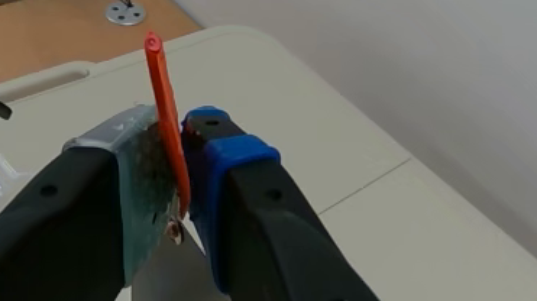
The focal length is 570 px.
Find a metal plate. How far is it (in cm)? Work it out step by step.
Location: (126, 16)
Opposite edges: (106, 12), (145, 16)
Span in the image = √((145 − 106)² + (16 − 12)²) = 39 px
True span ≈ 7.1 cm
Depth = focal length × true span / span in the image = 570 × 7.1 / 39 = 103.8 cm
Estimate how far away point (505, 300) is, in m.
0.468
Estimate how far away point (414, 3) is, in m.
0.678
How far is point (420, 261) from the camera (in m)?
0.486
